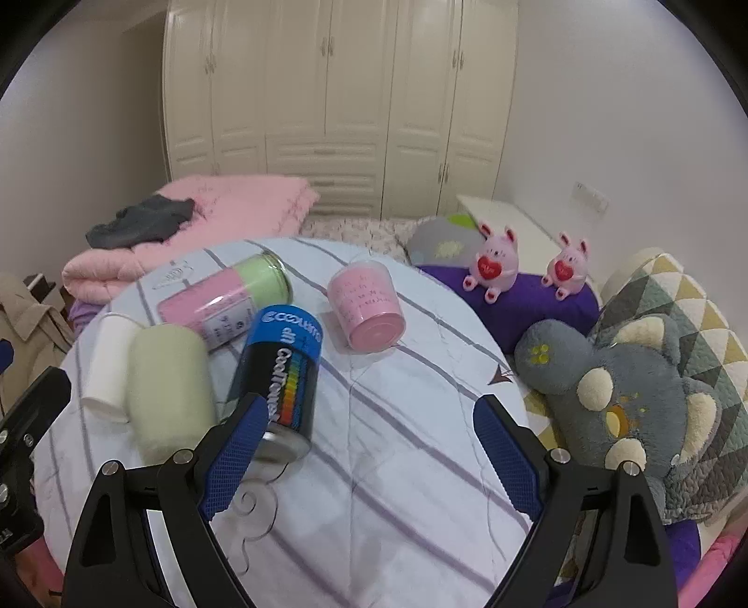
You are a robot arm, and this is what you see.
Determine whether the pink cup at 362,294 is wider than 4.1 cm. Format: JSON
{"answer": true}
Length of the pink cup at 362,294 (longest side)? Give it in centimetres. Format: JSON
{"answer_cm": 8.5}
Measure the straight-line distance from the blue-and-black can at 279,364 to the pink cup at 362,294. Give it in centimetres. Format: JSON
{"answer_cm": 10.0}
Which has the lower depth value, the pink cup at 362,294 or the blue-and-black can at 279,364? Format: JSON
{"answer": "blue-and-black can"}
